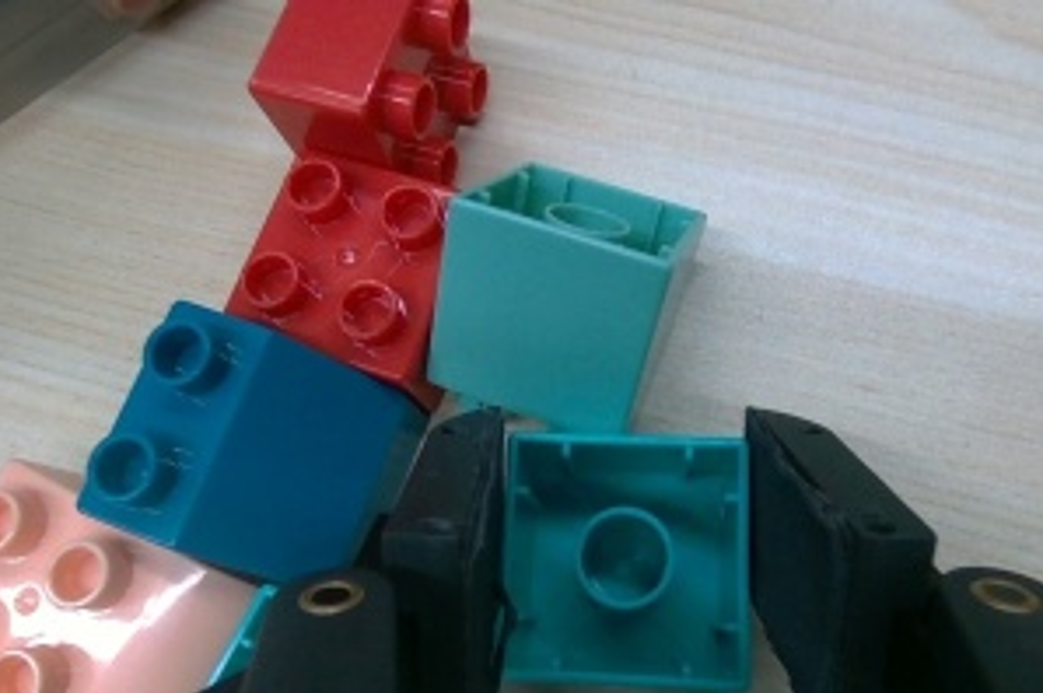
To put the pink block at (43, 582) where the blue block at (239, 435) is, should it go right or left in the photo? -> right
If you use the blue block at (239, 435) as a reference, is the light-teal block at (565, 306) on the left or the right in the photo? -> right
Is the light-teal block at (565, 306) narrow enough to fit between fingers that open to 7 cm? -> yes
